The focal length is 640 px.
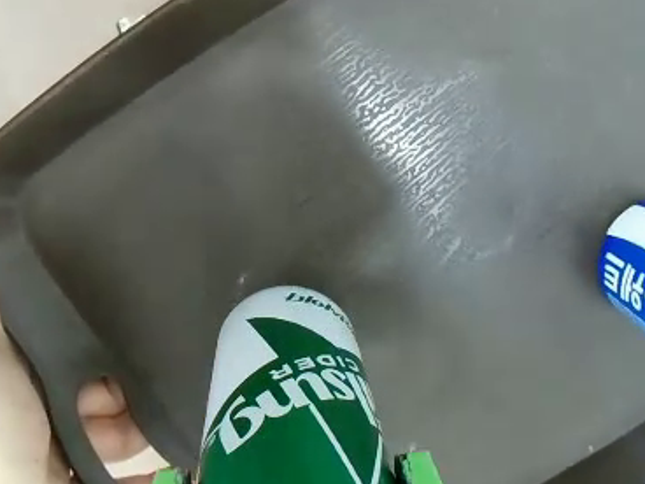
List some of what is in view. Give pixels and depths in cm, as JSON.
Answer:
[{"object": "tray", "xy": [454, 142], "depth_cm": 24.6}, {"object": "green can", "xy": [298, 472], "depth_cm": 12.9}]

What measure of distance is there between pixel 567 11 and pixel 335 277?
0.479 ft

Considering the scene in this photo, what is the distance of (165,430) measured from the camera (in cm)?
27.5

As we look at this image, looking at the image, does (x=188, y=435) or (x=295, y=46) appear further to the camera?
(x=188, y=435)

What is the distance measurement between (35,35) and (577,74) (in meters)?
0.36

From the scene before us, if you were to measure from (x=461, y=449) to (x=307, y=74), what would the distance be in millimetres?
180

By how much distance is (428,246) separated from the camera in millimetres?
256

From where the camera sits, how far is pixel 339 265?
25.7 centimetres

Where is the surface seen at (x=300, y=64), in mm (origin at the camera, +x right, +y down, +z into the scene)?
(-8, -68, 238)

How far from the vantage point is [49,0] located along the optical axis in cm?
40.7

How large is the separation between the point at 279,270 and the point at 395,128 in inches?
2.88

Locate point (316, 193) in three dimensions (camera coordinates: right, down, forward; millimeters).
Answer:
(-2, -19, 250)

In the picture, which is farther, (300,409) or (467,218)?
(467,218)

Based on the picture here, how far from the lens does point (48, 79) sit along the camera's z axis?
0.42 meters

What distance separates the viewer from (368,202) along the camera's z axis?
0.824 feet

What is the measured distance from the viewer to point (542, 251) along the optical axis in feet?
0.84

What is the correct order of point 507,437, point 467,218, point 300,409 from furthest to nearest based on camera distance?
point 507,437
point 467,218
point 300,409

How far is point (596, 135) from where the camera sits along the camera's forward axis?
247 millimetres
